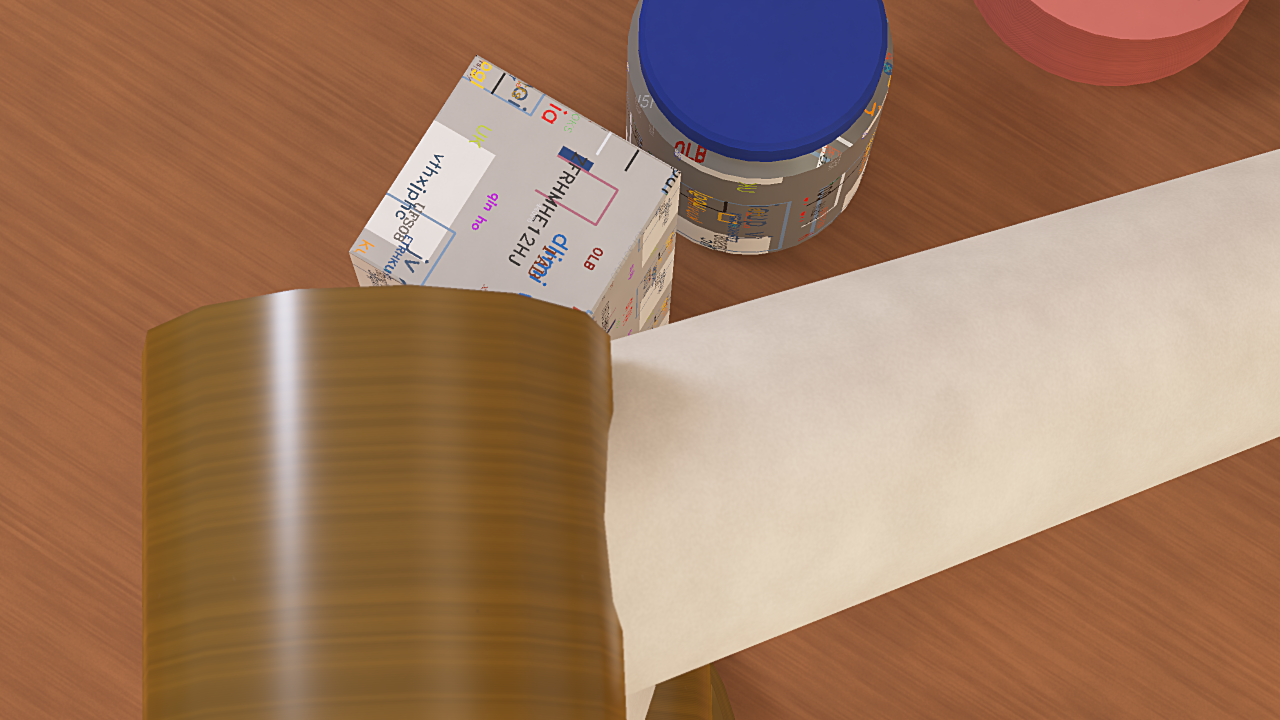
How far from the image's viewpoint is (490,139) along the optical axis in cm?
80.7

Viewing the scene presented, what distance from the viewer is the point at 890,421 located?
61.9cm

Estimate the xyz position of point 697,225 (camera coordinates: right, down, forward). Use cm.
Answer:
(2.0, -4.6, 96.2)

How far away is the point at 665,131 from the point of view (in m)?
0.898

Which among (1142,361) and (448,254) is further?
(448,254)

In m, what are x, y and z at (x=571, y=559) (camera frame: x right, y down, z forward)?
(-0.013, 0.039, 0.548)

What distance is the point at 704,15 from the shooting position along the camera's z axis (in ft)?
2.914

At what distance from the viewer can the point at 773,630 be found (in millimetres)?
618

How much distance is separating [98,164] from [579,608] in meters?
0.495

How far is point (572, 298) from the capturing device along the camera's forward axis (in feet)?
2.611

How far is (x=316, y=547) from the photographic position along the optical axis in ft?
1.732

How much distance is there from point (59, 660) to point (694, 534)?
43.1cm

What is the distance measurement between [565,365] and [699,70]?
340 millimetres

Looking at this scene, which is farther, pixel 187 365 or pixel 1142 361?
pixel 1142 361

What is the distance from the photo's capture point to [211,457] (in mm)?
541

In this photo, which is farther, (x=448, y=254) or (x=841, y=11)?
(x=841, y=11)

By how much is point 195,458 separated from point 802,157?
1.264ft

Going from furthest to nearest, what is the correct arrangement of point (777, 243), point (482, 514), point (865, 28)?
point (777, 243), point (865, 28), point (482, 514)

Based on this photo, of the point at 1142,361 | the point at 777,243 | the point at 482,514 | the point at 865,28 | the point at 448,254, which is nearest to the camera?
the point at 482,514

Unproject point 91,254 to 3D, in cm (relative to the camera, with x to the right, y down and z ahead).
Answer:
(-19.2, -3.7, 98.6)

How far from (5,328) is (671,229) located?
0.264 m

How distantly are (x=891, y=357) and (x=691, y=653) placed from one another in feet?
0.274

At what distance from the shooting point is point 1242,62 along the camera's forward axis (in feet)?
3.306
